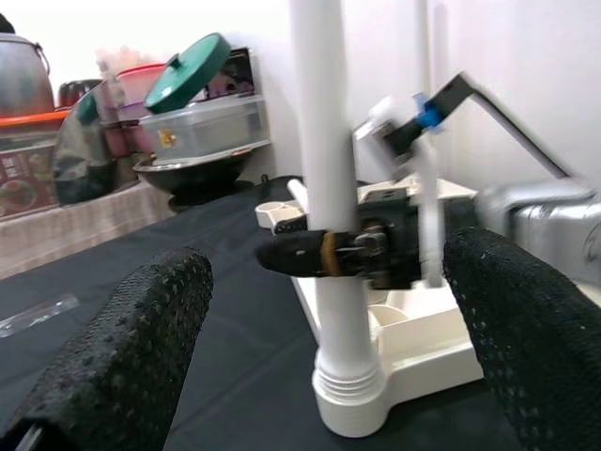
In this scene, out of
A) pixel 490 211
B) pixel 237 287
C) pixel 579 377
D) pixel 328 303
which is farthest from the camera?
pixel 237 287

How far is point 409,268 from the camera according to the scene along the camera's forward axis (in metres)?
0.23

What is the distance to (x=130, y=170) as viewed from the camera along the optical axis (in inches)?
48.62

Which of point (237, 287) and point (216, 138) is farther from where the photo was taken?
point (216, 138)

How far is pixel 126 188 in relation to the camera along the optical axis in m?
1.18

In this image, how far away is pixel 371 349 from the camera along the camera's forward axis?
0.27 m

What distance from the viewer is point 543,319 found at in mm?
64

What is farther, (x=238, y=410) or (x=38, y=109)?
(x=38, y=109)

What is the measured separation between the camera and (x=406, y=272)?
8.94 inches

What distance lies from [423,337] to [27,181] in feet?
3.69

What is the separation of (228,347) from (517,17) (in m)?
0.66

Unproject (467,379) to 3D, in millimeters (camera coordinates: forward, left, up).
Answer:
(297, -126, -126)

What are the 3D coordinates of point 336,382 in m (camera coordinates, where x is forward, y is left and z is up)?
(0.261, -0.020, -0.112)

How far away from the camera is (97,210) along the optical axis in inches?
43.58

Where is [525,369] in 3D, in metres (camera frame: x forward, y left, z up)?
(0.069, -0.040, -0.028)

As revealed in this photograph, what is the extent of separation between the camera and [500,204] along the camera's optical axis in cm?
21.0

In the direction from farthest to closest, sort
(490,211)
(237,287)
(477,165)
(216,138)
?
(216,138) > (477,165) > (237,287) > (490,211)

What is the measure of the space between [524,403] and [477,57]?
728 millimetres

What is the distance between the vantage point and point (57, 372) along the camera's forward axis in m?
0.06

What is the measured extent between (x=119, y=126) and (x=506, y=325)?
1.33m

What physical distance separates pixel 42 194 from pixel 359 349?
110.6cm

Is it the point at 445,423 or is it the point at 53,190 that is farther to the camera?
the point at 53,190

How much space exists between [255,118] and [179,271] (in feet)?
3.44
